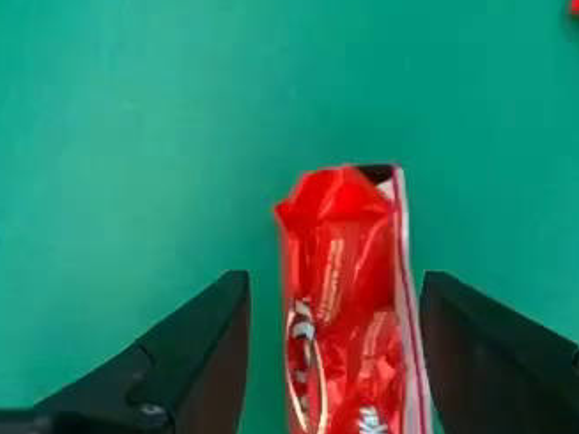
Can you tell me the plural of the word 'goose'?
Geese.
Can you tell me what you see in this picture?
I see a shiny red KitKat package on a plain green surface, with my two dark gripper fingers on either side of it and a bit of something red in the top right corner.
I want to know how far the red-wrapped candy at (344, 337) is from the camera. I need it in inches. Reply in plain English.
About 4.4 in.
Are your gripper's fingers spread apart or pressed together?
My gripper's fingers are spread apart.
